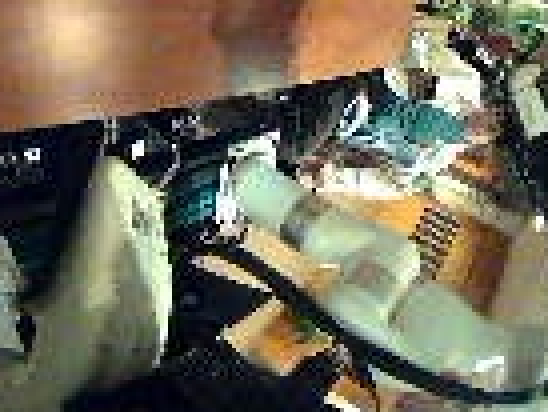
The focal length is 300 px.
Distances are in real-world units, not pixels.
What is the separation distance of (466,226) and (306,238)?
5581mm

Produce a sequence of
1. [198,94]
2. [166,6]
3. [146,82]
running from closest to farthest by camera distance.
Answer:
[166,6] < [146,82] < [198,94]

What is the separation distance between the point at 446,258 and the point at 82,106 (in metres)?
5.95

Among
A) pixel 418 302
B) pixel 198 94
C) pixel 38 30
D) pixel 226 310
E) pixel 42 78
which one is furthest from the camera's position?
pixel 226 310

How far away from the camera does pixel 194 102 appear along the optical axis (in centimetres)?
30.3

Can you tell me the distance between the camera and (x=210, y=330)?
0.40 meters

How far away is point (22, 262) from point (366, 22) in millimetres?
681

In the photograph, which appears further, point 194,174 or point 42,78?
point 194,174

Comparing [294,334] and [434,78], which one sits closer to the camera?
[434,78]

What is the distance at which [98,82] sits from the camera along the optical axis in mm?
209

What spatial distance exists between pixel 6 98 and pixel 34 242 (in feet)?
0.71

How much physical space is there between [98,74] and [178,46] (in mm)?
82

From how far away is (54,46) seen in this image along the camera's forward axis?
16.3 centimetres

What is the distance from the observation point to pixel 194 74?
27.9 centimetres

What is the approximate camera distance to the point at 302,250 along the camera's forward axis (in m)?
0.48

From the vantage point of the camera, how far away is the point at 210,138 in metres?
0.48

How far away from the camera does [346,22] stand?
1.467ft

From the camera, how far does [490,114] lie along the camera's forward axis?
42.63 inches

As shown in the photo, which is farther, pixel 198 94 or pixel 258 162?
pixel 258 162

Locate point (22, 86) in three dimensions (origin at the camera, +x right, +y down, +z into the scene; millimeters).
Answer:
(-185, -70, 164)

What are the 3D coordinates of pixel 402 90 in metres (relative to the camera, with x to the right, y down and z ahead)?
(0.497, -0.394, 1.065)

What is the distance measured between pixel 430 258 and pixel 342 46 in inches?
221.34

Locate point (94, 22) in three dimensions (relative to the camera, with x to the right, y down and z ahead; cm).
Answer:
(-13.7, -12.8, 17.2)
